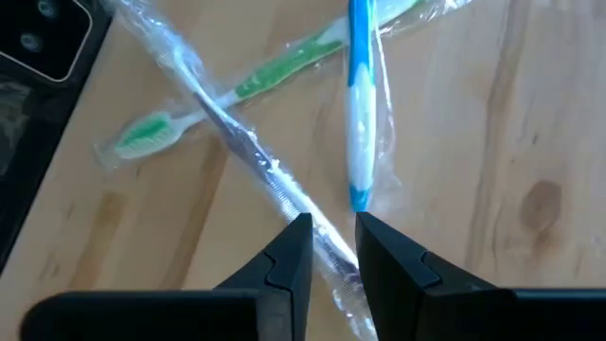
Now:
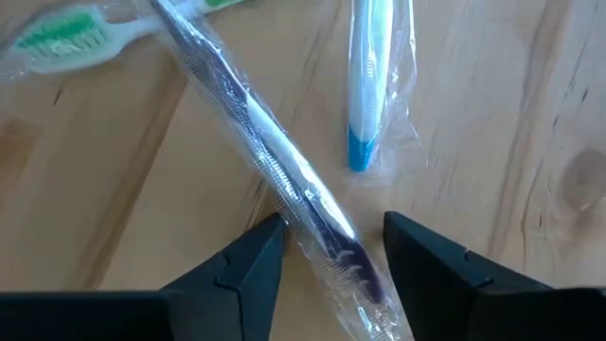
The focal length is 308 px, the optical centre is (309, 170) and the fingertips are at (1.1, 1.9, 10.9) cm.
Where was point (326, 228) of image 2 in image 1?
[336, 257]
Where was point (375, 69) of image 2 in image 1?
[365, 136]
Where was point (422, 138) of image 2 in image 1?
[406, 185]
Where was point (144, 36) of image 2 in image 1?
[195, 124]
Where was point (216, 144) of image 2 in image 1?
[252, 199]
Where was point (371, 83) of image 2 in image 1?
[363, 147]
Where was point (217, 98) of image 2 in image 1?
[251, 167]
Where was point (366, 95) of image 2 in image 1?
[360, 156]
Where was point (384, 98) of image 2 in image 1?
[374, 157]
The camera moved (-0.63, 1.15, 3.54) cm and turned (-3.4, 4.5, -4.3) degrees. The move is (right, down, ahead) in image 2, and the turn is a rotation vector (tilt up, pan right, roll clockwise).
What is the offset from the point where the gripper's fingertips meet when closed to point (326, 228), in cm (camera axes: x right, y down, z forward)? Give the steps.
In image 1: (336, 257)
Lens distortion: small
Without the rotation = (336, 257) rotated by (3.4, -4.5, 4.3) degrees = (306, 238)
Disparity in x = 306 - 326 = -20 px
Pixels from centre = 306 - 309 = -3 px
Depth = (focal length * move right - pixels from centre * move ahead) / disparity = (308 * (-0.63) - (-3) * 3.54) / (-20) = (-194.04 - (-10.62)) / (-20) = -183.42 / (-20) = 9.2 cm
Right of the camera = (x - centre x) * depth / focal length = (326 - 309) * 9.2 / 308 = 0.5 cm
Down from the camera = (y - centre y) * depth / focal length = (228 - 170) * 9.2 / 308 = 1.7 cm
From the fingertips = (right, down, depth) - fingertips = (0.5, 1.7, 9.2) - (1.1, 1.9, 10.9) = (-0.6, -0.2, -1.7) cm
Would the fingertips close on that exact spot? yes
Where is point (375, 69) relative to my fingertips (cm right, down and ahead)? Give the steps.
In image 1: (365, 136)
Lens distortion: small
Without the rotation = (365, 136) rotated by (3.4, -4.5, 4.3) degrees = (344, 121)
Disparity in y = 121 - 69 = 52 px
Pixels from centre = 121 - 170 = -49 px
Depth = (focal length * move down - pixels from centre * move ahead) / disparity = (308 * 1.15 - (-49) * 3.54) / 52 = (354.2 - (-173.46)) / 52 = 527.66 / 52 = 10.1 cm
Right of the camera = (x - centre x) * depth / focal length = (375 - 309) * 10.1 / 308 = 2.2 cm
Down from the camera = (y - centre y) * depth / focal length = (69 - 170) * 10.1 / 308 = -3.3 cm
From the fingertips = (right, down, depth) - fingertips = (2.2, -3.3, 10.1) - (1.1, 1.9, 10.9) = (1.1, -5.2, -0.8) cm
Would the fingertips close on that exact spot? no
